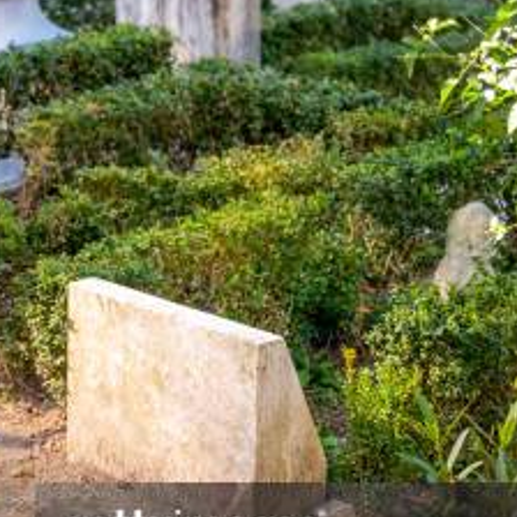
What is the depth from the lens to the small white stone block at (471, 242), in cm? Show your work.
Edges: (474, 201), (446, 295)
Real size parallel to the image plane ≈ 41.2 cm
Size in the image = √((474 - 446)² + (295 - 201)²) = 98 px
Focal length ≈ 1770 px
Distance from the camera = focal length × real size / size in the image = 1770 × 41.2 / 98 = 744.1 cm
